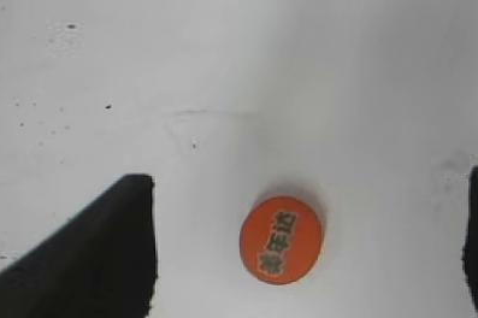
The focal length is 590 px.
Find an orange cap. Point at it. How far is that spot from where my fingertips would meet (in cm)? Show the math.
Where the fingertips would meet: pixel (312, 217), depth ~ 12.1 cm
Orange cap: pixel (282, 233), depth ~ 20.3 cm
Ahead = object depth - fingertip depth = 20.3 - 12.1 = 8.2 cm
Right of the fingertips ~ -1.1 cm
Down from the fingertips ~ 2.3 cm
Distance = sqrt(ahead**2 + right**2 + down**2) = sqrt(8.2**2 + (-1.1)**2 + 2.3**2) = 8.6 cm
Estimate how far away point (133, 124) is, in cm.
22.1
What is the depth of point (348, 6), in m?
0.221
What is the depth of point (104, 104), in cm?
22.3
